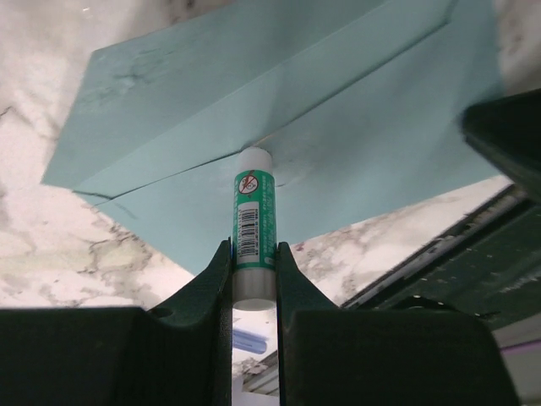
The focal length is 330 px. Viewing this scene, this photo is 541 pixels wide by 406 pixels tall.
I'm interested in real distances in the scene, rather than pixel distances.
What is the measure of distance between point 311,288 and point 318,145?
0.09 meters

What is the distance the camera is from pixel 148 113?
15.5 cm

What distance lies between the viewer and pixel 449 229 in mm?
223

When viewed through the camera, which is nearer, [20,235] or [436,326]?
[436,326]

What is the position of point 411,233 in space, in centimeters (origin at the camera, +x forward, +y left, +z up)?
(21.6, -9.0, -1.7)

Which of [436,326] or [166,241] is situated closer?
[436,326]

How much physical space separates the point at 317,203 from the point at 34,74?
0.496 ft

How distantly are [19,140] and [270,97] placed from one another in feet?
0.44

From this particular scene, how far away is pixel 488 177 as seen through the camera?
176 millimetres

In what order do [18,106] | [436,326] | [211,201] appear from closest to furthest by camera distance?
1. [436,326]
2. [18,106]
3. [211,201]

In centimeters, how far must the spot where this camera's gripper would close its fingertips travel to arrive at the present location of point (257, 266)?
2.0

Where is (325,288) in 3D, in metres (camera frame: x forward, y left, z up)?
(0.275, -0.044, -0.067)

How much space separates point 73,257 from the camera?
0.838ft

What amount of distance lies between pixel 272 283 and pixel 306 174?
3.70 inches

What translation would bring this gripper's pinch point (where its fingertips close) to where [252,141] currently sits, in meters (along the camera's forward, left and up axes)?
(0.015, 0.004, 0.051)

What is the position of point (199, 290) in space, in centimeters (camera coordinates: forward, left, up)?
(9.1, 2.0, -2.3)

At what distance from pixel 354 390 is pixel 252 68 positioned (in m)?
0.13

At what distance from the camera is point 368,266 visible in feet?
0.81

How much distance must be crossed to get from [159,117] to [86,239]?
13.1cm

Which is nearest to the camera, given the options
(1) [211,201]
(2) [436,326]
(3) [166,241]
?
(2) [436,326]

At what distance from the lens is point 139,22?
12.4 centimetres

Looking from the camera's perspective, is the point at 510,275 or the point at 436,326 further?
the point at 510,275

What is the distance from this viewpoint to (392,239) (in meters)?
0.22

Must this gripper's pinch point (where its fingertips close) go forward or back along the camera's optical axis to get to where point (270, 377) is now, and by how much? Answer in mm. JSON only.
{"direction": "back", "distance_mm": 92}

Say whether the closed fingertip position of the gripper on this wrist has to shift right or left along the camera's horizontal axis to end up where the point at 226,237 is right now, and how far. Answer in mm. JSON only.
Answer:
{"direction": "left", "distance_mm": 25}

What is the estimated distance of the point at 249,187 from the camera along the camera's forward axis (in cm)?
15.3

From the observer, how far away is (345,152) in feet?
0.55
